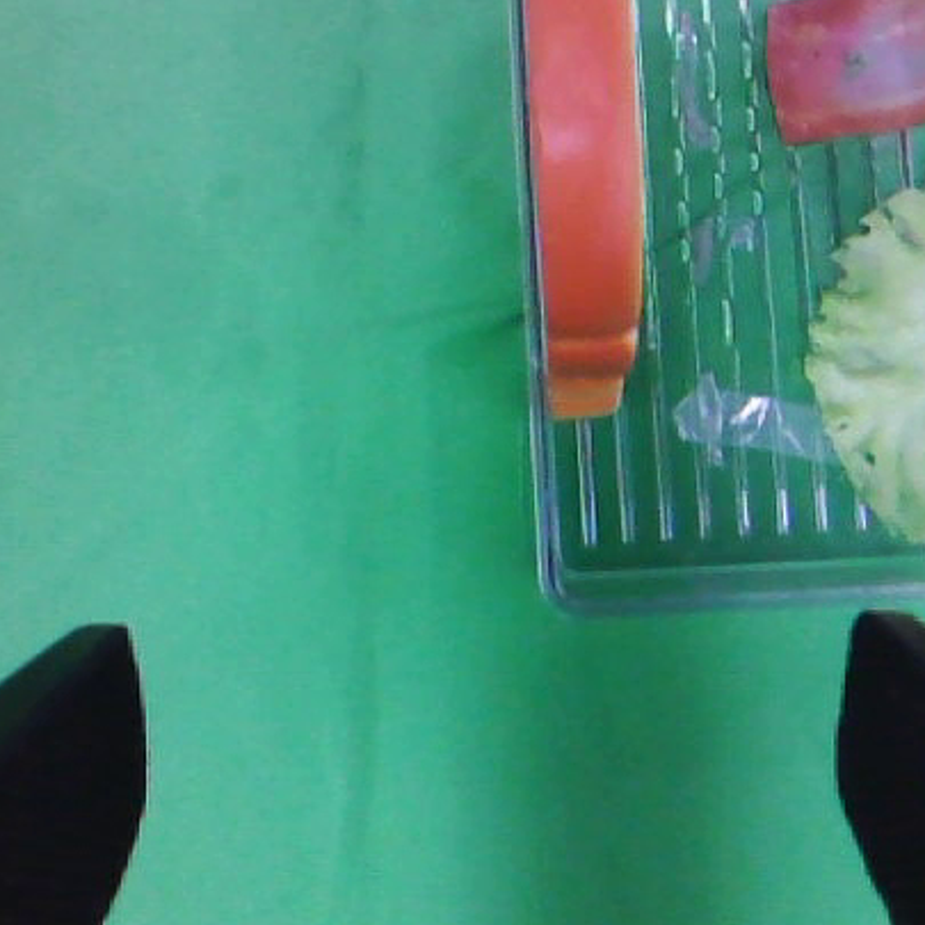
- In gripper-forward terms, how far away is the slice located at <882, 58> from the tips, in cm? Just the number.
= 24.2
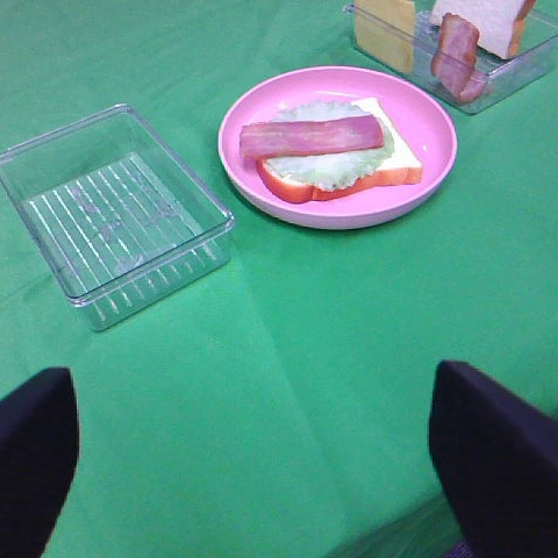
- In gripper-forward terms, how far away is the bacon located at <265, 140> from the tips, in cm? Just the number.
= 40.7
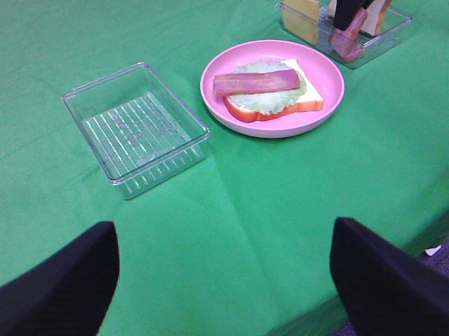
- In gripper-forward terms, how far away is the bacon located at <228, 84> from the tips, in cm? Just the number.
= 40.7
